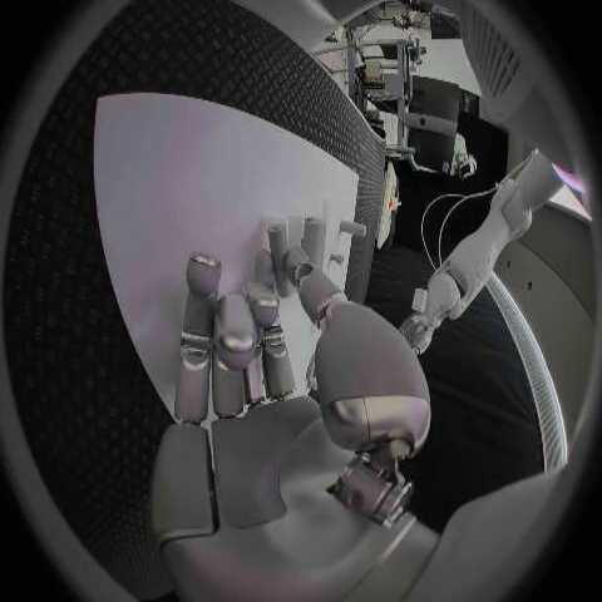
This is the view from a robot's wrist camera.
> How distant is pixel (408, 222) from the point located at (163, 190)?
2823 millimetres
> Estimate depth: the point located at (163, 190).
66 millimetres
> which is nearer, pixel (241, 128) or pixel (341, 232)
Pixel (241, 128)
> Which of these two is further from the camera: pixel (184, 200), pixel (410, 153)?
Pixel (410, 153)
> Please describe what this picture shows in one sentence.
A grey robotic hand with jointed fingers reaches over a pale, flat panel on a dark textured surface, with a light-coloured robotic arm and assorted equipment in the background.
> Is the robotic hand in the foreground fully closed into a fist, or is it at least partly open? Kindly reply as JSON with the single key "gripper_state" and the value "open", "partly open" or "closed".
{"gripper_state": "partly open"}
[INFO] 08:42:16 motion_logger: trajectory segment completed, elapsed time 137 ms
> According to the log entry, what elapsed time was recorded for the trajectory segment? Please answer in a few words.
137 ms
